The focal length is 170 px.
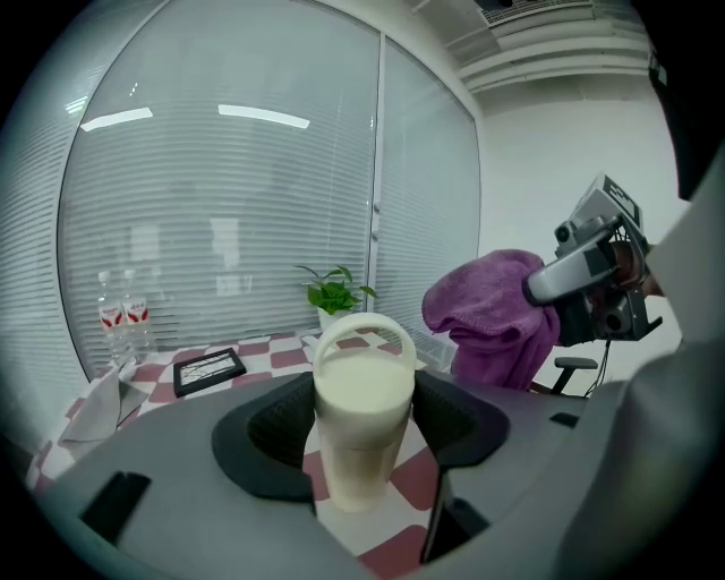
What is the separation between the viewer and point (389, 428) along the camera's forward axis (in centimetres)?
7.0

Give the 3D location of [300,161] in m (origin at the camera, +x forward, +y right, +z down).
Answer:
(0.452, -0.199, -0.403)

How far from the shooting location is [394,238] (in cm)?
71.5

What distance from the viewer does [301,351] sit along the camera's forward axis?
1.346 ft

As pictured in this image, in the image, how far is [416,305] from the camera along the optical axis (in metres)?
0.878

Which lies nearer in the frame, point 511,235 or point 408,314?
point 408,314

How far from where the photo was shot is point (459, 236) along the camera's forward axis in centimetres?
104.0

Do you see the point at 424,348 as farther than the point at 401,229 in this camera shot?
Yes

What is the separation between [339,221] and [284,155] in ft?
0.911

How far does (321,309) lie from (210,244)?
36.0 centimetres

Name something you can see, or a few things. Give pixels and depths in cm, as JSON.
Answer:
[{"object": "cream drink container", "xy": [363, 420], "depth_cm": 6.7}, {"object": "potted plant", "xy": [333, 298], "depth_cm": 47.2}]

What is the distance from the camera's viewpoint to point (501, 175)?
1048 mm

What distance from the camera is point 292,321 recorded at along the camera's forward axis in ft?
1.761

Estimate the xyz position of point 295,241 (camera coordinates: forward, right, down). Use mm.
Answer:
(501, -213, -145)

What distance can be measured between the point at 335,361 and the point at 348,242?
565mm

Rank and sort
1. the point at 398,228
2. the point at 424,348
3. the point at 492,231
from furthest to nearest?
the point at 492,231
the point at 424,348
the point at 398,228

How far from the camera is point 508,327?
97mm

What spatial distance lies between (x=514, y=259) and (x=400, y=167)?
2.516 ft
